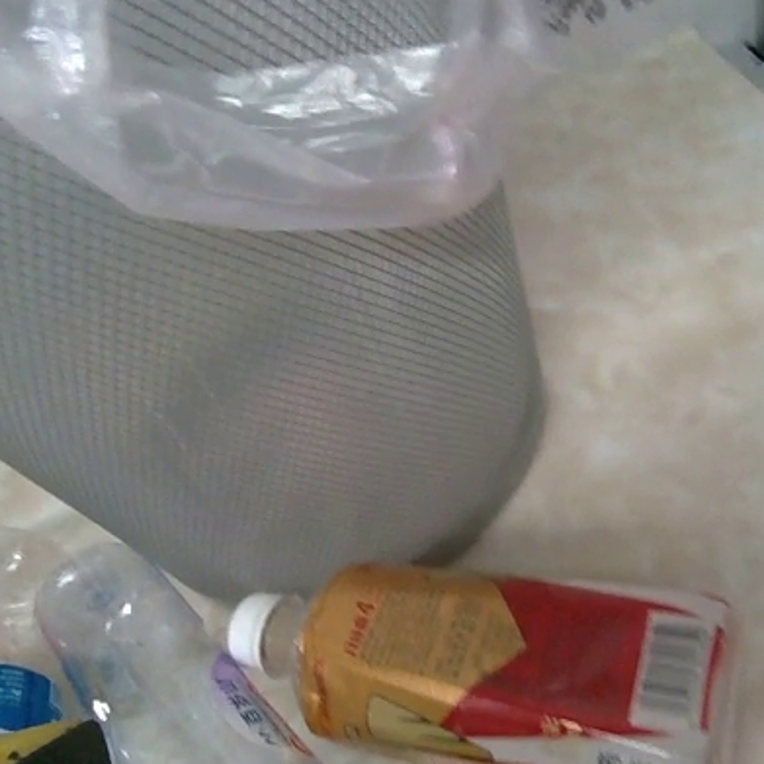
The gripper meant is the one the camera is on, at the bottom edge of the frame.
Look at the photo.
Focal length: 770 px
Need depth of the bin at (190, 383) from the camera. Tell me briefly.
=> About 0.215 m from the camera.
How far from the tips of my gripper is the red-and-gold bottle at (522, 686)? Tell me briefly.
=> Distance is 0.134 m.
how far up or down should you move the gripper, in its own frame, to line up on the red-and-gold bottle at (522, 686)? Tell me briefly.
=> You'd move 0.082 m down.
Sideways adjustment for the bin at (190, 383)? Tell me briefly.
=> That's 0.082 m to the left.
